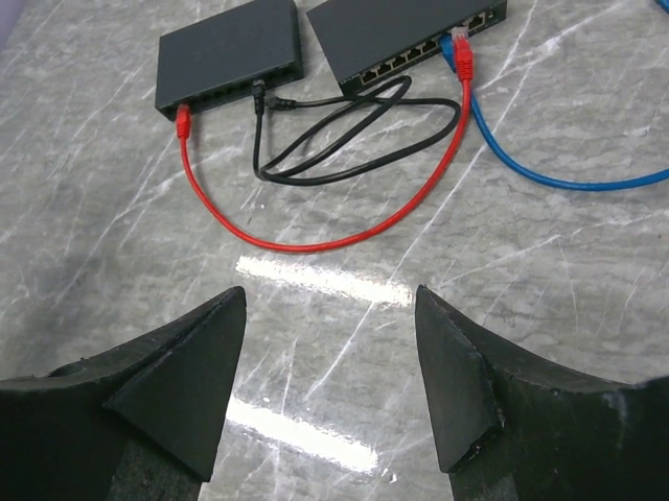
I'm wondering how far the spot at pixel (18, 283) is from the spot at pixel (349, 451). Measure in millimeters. 407 mm.
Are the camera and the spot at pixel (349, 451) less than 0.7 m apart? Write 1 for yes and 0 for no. 1
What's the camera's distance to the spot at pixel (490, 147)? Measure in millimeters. 328 mm.
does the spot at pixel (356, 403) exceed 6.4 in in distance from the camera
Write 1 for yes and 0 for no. 1
